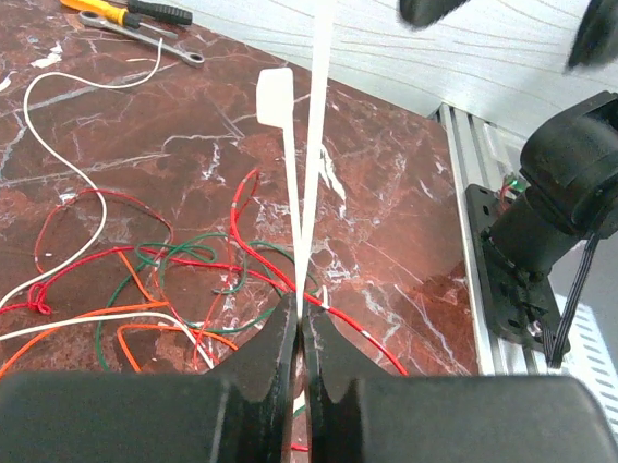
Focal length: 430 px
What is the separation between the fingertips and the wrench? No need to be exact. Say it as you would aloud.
four hundred forty-nine millimetres
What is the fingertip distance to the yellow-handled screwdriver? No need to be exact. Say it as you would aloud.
four hundred forty-eight millimetres
